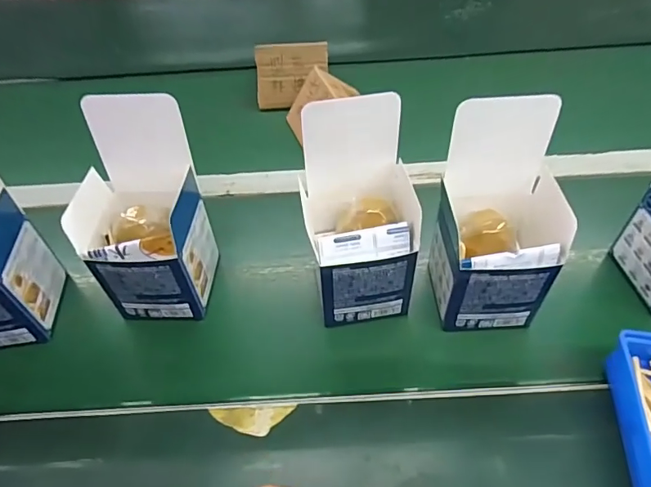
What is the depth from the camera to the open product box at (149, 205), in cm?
40.5
